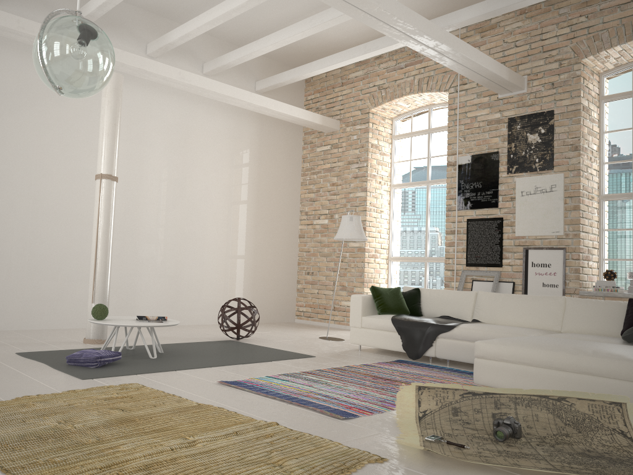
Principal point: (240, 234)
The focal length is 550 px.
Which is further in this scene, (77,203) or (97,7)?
(77,203)

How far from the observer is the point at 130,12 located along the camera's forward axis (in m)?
8.22

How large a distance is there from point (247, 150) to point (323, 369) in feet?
17.4

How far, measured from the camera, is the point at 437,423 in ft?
11.0

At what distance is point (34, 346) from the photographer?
5.78m

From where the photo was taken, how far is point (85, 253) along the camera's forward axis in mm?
7682

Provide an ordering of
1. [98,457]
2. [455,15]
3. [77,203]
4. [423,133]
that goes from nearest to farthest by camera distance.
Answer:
[98,457] → [455,15] → [77,203] → [423,133]

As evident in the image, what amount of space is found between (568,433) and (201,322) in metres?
6.26

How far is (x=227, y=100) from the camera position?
8.45m

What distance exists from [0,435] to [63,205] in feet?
16.7

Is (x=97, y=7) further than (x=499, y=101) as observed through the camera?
No

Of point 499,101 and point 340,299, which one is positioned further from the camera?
point 340,299

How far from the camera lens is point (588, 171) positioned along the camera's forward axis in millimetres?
6981

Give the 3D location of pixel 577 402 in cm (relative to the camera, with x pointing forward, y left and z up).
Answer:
(333, -203, -102)

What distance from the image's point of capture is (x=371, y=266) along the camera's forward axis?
9290 mm

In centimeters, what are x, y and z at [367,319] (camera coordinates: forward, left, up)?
(650, -150, -100)

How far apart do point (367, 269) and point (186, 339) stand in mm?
3720

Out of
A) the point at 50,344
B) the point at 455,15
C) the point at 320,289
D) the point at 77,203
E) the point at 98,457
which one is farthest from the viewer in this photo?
the point at 320,289

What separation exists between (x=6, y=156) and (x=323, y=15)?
4431 millimetres

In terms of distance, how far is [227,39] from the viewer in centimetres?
928

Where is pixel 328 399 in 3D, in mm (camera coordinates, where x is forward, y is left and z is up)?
(3891, -621, -1166)

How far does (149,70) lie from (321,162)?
13.0 ft

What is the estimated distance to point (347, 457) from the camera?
2.65 meters
